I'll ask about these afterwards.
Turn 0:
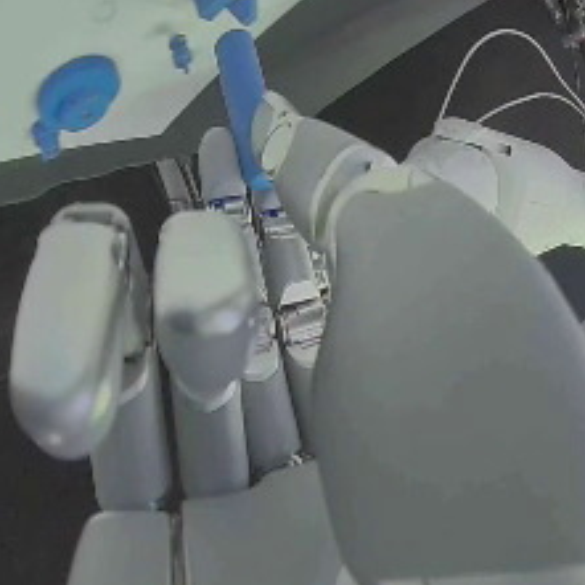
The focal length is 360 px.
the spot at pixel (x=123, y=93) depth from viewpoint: 26.9 cm
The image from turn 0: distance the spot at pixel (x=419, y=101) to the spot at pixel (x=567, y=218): 38.7 cm
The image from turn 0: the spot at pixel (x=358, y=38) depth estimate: 44.2 cm
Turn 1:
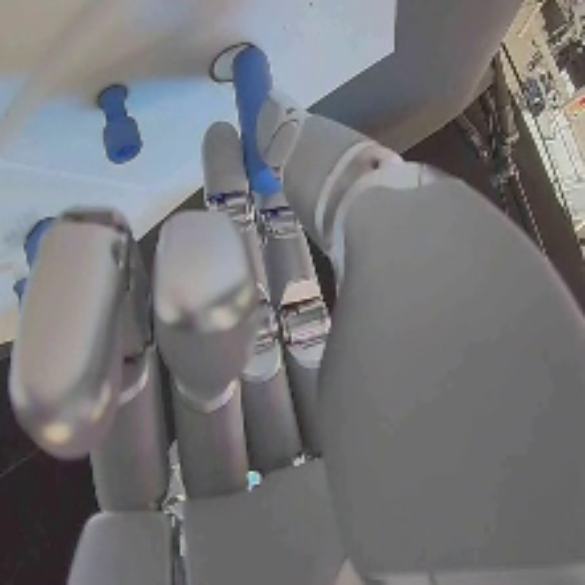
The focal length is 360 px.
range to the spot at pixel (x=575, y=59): 210.4 cm
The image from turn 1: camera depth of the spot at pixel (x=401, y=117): 38.7 cm
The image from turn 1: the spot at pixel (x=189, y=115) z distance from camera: 16.0 cm
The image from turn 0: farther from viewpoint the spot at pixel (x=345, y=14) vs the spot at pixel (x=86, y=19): the spot at pixel (x=345, y=14)
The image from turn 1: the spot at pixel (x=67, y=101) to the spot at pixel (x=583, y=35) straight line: 371.6 cm
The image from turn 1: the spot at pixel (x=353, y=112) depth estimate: 29.0 cm
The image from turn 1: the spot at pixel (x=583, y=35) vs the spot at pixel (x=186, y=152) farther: the spot at pixel (x=583, y=35)
